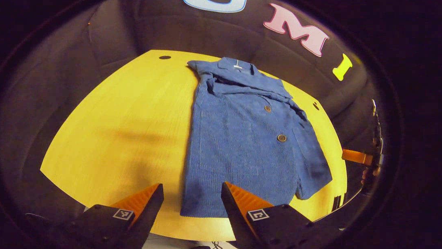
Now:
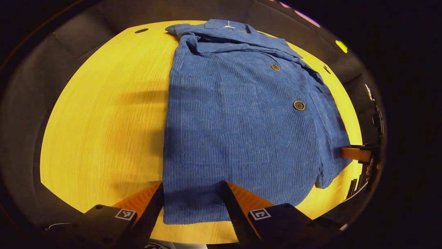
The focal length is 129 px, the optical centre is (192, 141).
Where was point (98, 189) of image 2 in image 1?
[112, 180]
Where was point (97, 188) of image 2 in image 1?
[111, 179]
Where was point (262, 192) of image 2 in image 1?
[256, 188]
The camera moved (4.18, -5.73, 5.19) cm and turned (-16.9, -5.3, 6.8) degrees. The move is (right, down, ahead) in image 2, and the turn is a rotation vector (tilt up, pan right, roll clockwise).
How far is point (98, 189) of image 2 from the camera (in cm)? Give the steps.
Same point in image 1: (112, 180)
Lens distortion: too large to triangulate
Depth ≈ 15.5 cm
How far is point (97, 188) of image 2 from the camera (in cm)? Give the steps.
Same point in image 1: (111, 179)
Lens distortion: too large to triangulate
Depth ≈ 15.5 cm
